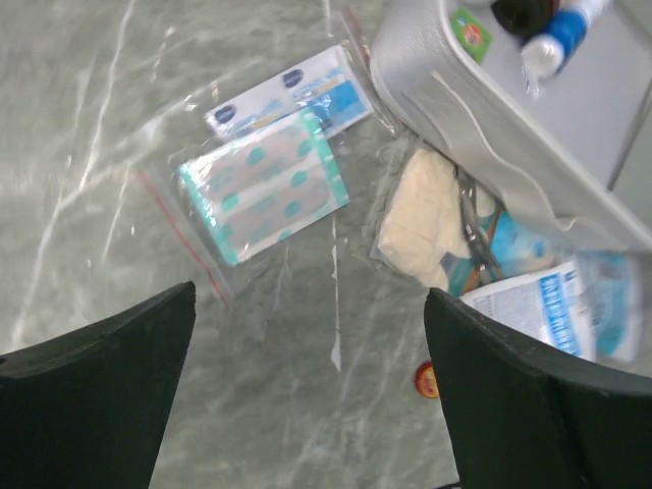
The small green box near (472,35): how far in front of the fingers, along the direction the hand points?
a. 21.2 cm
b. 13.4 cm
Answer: a
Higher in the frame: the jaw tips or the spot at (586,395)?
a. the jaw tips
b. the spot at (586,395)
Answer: a
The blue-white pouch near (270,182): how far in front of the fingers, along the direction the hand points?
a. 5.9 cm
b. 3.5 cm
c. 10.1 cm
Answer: c
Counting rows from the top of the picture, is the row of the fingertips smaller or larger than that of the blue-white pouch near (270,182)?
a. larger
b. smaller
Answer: a
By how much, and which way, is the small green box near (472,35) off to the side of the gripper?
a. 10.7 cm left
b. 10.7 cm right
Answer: b
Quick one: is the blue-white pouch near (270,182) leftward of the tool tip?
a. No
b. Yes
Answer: b
